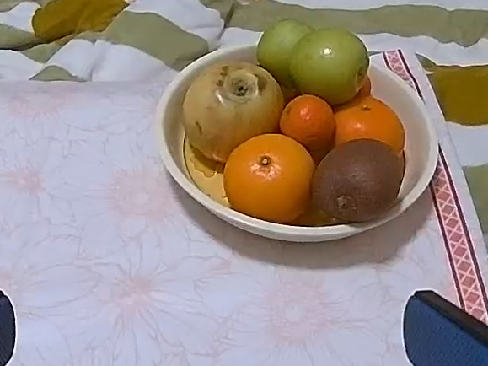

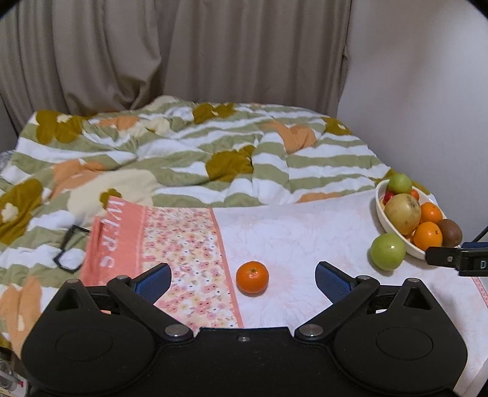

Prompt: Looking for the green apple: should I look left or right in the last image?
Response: right

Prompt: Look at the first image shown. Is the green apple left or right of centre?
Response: right

